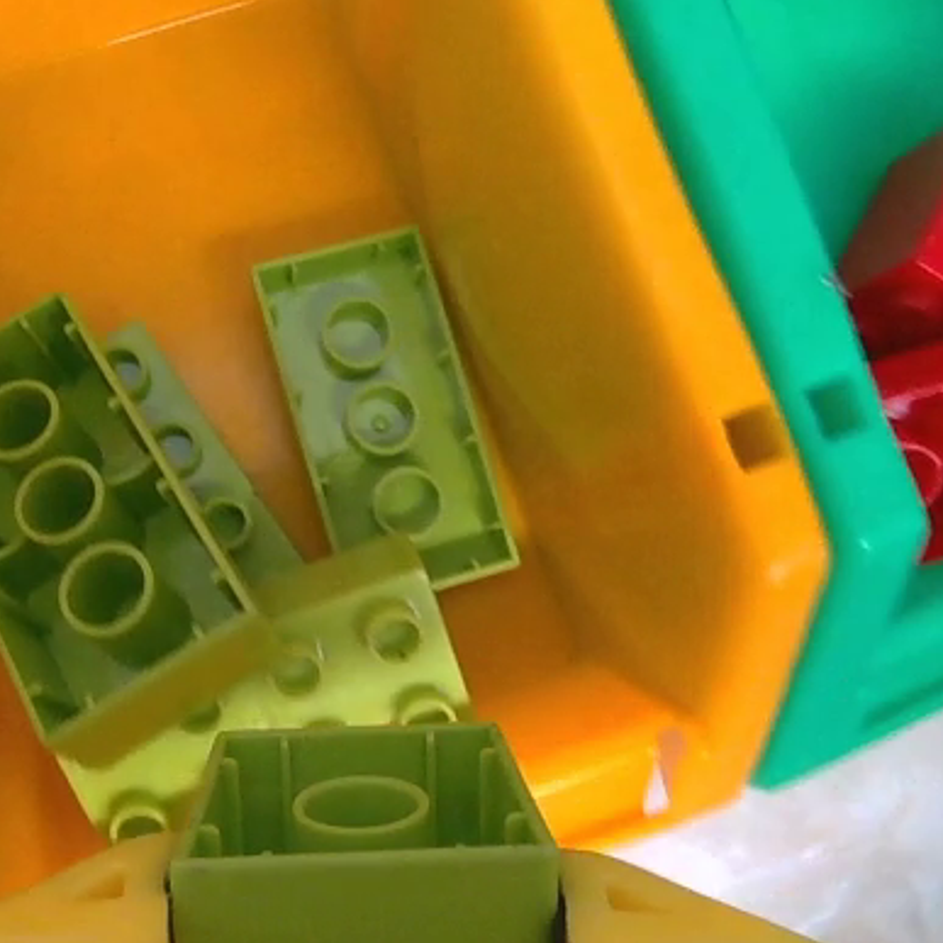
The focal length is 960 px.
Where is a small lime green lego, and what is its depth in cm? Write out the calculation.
Position in the image: (388, 425)
Edges: (334, 246), (433, 582)
Size in the image = sqrt((433 - 334)**2 + (582 - 246)**2) = 350 px
True size ~ 6.3 cm
Distance from the camera = focal length * true size / size in the image = 960 * 6.3 / 350 = 17.3 cm
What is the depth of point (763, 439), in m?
0.113
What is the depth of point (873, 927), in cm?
19.3
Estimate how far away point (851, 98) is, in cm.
19.7
